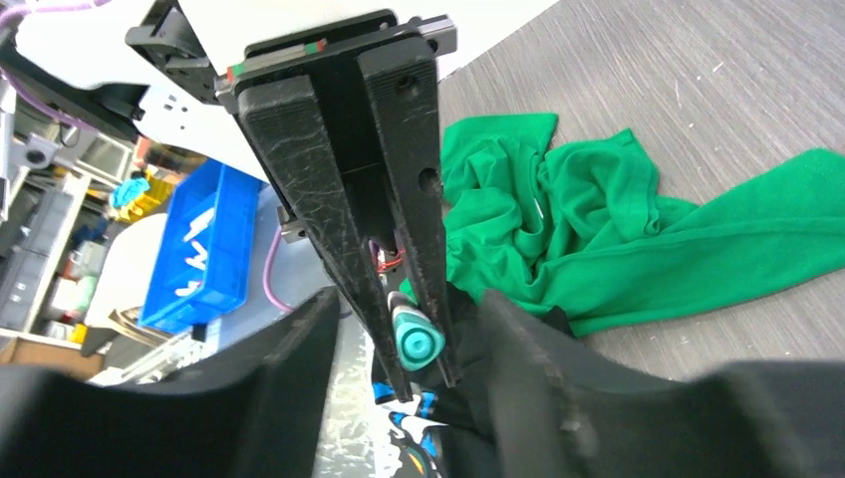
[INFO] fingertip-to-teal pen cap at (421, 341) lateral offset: right 0.4 centimetres
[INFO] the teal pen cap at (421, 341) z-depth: 12.7 centimetres
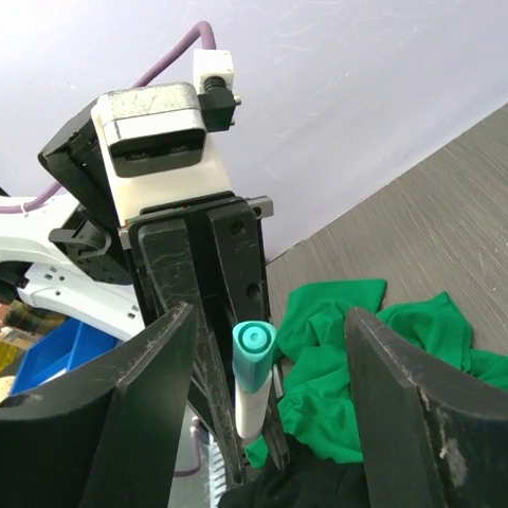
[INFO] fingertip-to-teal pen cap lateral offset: left 0.4 centimetres
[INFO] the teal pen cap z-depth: 13.5 centimetres
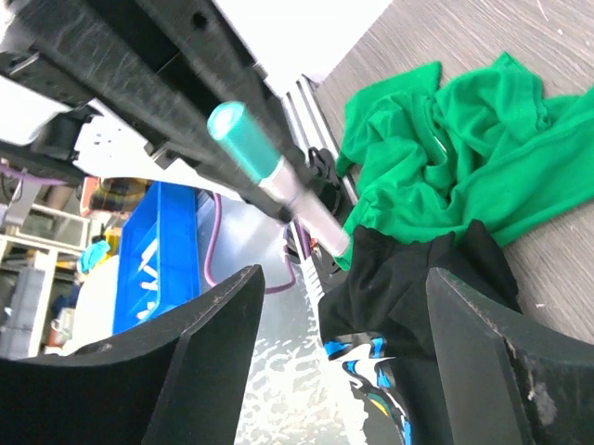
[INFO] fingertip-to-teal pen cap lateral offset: left 3.4 centimetres
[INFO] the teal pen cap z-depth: 12.7 centimetres
